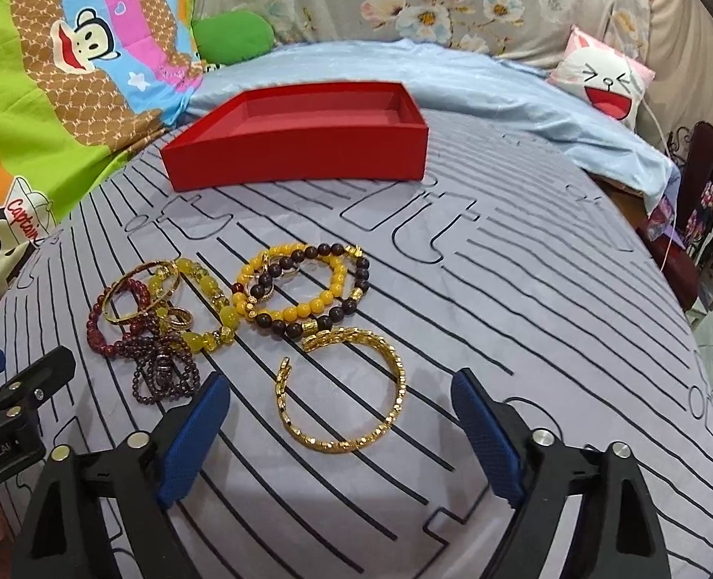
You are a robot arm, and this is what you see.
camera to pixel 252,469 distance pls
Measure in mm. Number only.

108

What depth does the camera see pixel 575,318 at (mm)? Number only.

154

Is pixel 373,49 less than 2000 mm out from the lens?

Yes

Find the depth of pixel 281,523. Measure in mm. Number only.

92

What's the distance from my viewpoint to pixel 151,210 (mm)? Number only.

244

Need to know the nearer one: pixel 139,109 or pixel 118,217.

pixel 118,217

